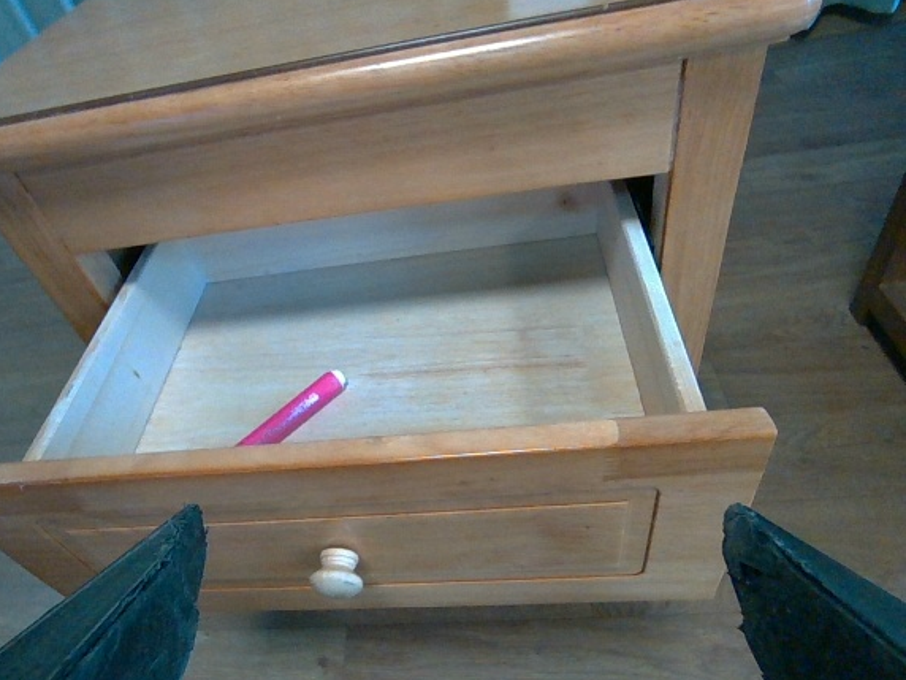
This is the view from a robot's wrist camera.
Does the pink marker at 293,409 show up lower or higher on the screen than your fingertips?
The pink marker at 293,409 is higher in the picture.
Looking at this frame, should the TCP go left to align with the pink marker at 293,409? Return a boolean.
True
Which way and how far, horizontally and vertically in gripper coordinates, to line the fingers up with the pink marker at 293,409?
Go 7.9 cm to the left and 15.4 cm down.
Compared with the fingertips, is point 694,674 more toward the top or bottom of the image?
Point 694,674 is closer to the bottom edge than the fingertips.
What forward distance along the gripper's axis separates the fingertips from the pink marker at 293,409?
Something like 27.2 cm.
